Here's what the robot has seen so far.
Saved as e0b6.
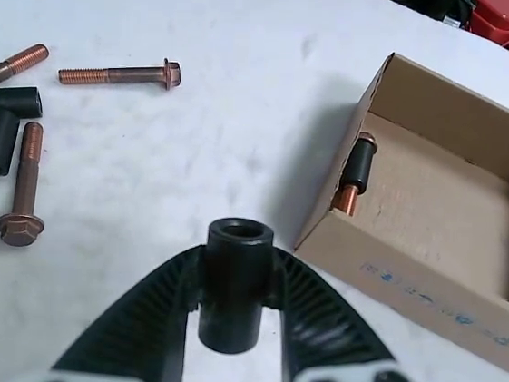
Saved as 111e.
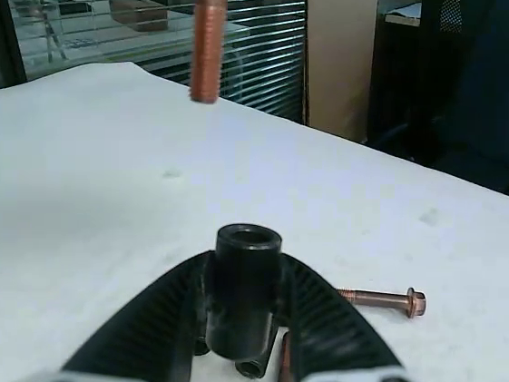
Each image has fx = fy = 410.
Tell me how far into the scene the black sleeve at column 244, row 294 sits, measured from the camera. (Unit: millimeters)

~120 millimeters

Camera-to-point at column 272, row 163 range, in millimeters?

~388 millimeters

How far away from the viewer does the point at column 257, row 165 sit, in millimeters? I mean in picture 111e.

~386 millimeters

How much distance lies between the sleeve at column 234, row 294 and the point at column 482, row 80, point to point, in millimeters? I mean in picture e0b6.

~322 millimeters

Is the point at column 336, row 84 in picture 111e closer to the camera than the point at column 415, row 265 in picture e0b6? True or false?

false

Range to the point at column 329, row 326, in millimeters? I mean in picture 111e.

~97 millimeters

